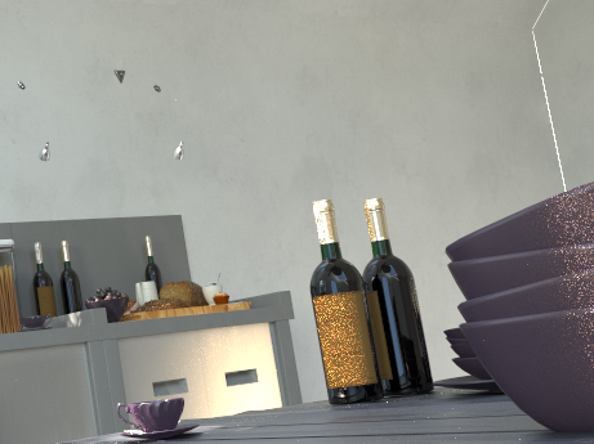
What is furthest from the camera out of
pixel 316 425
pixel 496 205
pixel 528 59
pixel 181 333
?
pixel 528 59

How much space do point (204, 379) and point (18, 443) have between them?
0.72m

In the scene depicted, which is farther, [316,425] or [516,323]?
[316,425]

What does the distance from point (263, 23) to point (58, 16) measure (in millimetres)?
1035

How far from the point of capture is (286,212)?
4.86 m

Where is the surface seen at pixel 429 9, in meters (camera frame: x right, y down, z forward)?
(0.62, -1.01, 5.63)

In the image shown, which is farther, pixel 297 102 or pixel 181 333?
pixel 297 102

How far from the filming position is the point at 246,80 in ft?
15.9

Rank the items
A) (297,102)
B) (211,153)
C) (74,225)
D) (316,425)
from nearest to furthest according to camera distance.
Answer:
(316,425)
(74,225)
(211,153)
(297,102)

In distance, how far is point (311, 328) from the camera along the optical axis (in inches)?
190

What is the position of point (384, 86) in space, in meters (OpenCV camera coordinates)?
(0.39, -0.62, 5.40)

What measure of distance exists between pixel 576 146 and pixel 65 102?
2.87 m

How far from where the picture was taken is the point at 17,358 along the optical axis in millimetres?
3305

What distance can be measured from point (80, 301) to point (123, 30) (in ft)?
3.84

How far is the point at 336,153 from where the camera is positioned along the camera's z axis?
5.12 metres

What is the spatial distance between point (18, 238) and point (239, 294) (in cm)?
101

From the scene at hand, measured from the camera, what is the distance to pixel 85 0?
14.4 feet

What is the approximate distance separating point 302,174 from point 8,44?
4.75 feet

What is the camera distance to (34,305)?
397 cm

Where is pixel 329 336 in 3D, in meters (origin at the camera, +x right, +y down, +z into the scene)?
(0.05, 0.19, 1.93)

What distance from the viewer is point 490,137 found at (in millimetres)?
5813

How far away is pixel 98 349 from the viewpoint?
3472 millimetres

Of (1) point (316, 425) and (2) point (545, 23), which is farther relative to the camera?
(2) point (545, 23)
